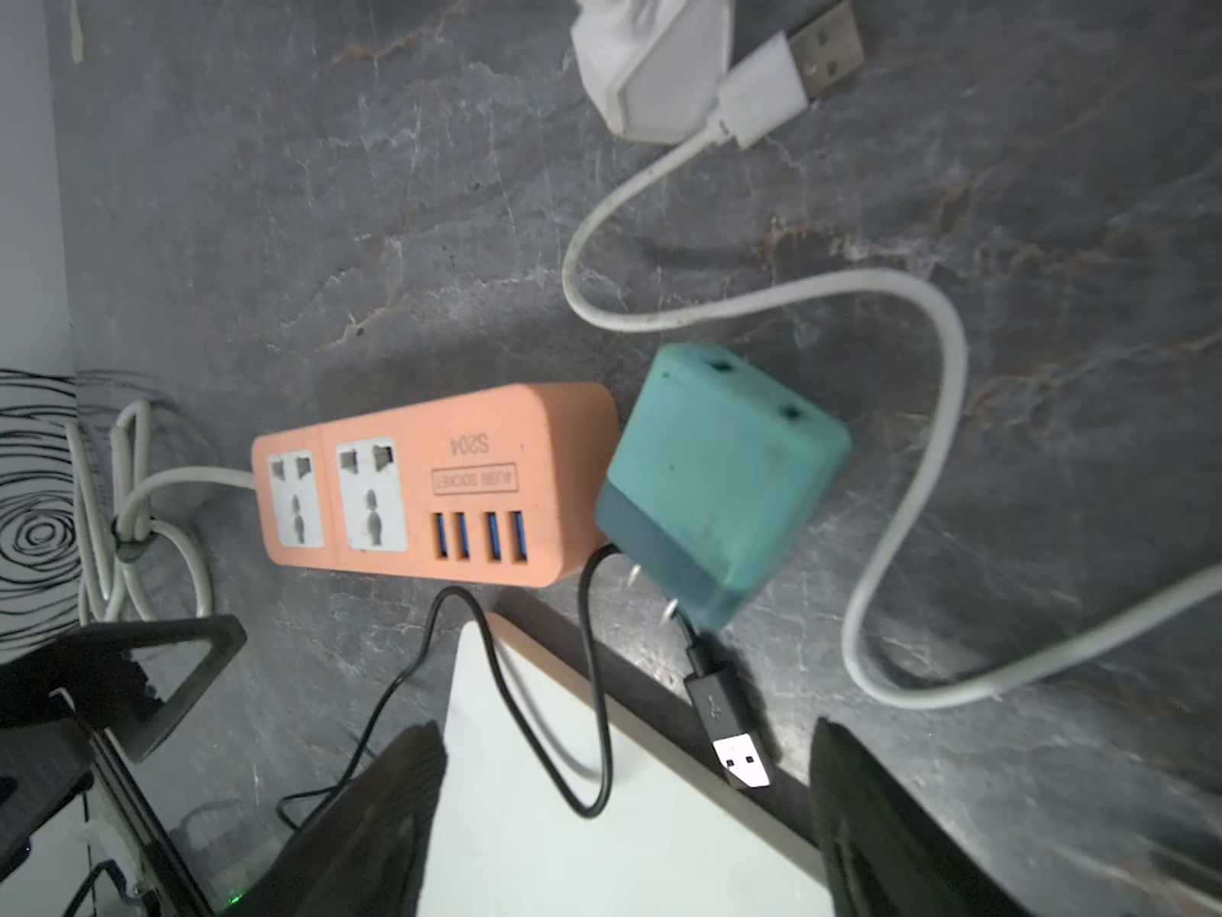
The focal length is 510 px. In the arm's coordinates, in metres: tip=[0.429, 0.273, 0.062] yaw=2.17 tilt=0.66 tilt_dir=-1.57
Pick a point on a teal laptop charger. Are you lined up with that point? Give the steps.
Teal laptop charger: at (719, 483)
Going straight down, the gripper lands at: (732, 641)
Gap right in the picture ~ 0.009 m, ignoring height (the point only appears left of the landing spot because of the viewpoint)
Gap up in the picture ~ 0.045 m
Picture right, in the arm's axes = (cos(yaw), sin(yaw)) = (cos(2.17), sin(2.17)) = (-0.564, 0.826)
Picture up, in the arm's axes = (-sin(yaw), cos(yaw)) = (-0.826, -0.564)
Move = gap right * picture right + gap up * picture up = 0.009 * (-0.564, 0.826) + 0.045 * (-0.826, -0.564) = (-0.042, -0.018) m
Target = tip + move = (0.429, 0.273) + (-0.042, -0.018) = (0.387, 0.255) m
Distance to move = sqrt((-0.042)**2 + (-0.018)**2) = 0.046 m
Lined up (within 0.02 m)? 0.046 >= 0.02, so no
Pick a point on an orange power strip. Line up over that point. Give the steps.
Orange power strip: at (433, 483)
Going straight down, the gripper lands at: (732, 641)
Gap right in the picture ~ -0.079 m
Gap up in the picture ~ 0.037 m
Picture right, in the arm's axes = (cos(yaw), sin(yaw)) = (cos(2.17), sin(2.17)) = (-0.564, 0.826)
Picture up, in the arm's axes = (-sin(yaw), cos(yaw)) = (-0.826, -0.564)
Move = gap right * picture right + gap up * picture up = -0.079 * (-0.564, 0.826) + 0.037 * (-0.826, -0.564) = (0.014, -0.086) m
Target = tip + move = (0.429, 0.273) + (0.014, -0.086) = (0.443, 0.187) m
Distance to move = sqrt(0.014**2 + (-0.086)**2) = 0.087 m
Already lined up (within 0.02 m)? 0.087 >= 0.02, so no
